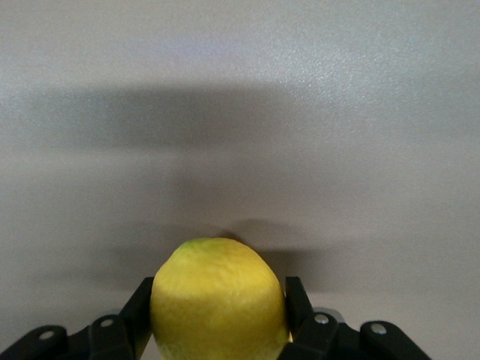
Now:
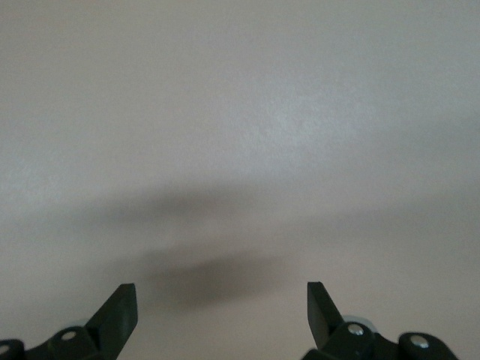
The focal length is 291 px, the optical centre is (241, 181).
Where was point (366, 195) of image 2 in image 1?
[350, 296]
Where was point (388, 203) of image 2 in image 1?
[381, 313]
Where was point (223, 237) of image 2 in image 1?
hidden
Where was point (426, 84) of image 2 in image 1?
out of view
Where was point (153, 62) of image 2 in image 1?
[17, 11]
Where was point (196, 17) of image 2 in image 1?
out of view
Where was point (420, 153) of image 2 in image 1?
[457, 253]
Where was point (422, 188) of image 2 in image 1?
[441, 303]
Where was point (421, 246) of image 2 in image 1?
out of view
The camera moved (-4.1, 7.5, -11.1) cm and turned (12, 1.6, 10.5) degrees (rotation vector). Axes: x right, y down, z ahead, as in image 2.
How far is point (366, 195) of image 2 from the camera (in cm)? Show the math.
Match in image 1: (350, 296)
Lens distortion: small
With the camera's turn undone = (350, 296) rotated by (-12, -1.6, -10.5) degrees = (379, 347)
Parallax in y = 347 − 195 = 152 px
Pixels from centre = 347 − 181 = 166 px
Depth = (focal length × move down − pixels from centre × move ahead) / parallax = (291 × 7.5 − 166 × (-11.1)) / 152 = (2182.5 − (-1842.6)) / 152 = 4025.1 / 152 = 26.5 cm
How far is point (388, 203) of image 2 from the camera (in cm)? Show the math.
Match in image 1: (381, 313)
Lens distortion: small
With the camera's turn undone = (381, 313) rotated by (-12, -1.6, -10.5) degrees = (417, 360)
Parallax in y = 360 − 203 = 157 px
Pixels from centre = 360 − 181 = 179 px
Depth = (focal length × move down − pixels from centre × move ahead) / parallax = (291 × 7.5 − 179 × (-11.1)) / 157 = (2182.5 − (-1986.9)) / 157 = 4169.4 / 157 = 26.6 cm
